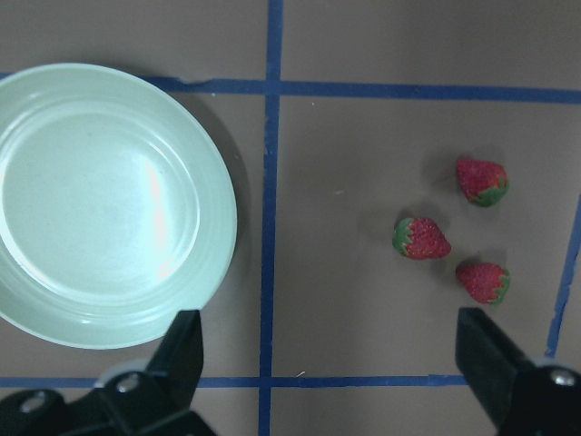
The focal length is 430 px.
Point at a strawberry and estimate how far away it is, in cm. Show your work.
Location: (418, 240)
Edges: (393, 238), (445, 238)
Size in pixels = 445 - 393 = 52 px
Real size: about 3.5 cm
Depth = focal length * real size / size in pixels = 430 * 3.5 / 52 = 28.9 cm
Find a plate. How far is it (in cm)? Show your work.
Location: (118, 213)
Edges: (118, 71), (118, 347)
Size in pixels = 347 - 71 = 276 px
Real size: about 19.1 cm
Depth = focal length * real size / size in pixels = 430 * 19.1 / 276 = 29.8 cm
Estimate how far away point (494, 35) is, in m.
0.284
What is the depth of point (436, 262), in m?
0.327
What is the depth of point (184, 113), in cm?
26.6
